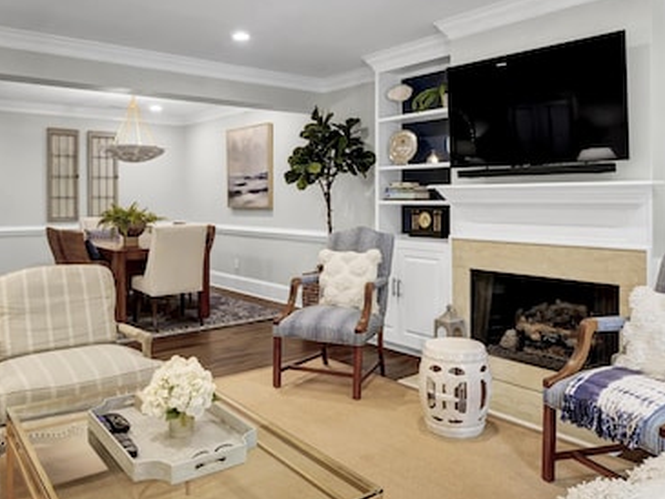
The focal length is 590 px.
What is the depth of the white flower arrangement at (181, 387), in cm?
197.3
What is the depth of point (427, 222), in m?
4.693
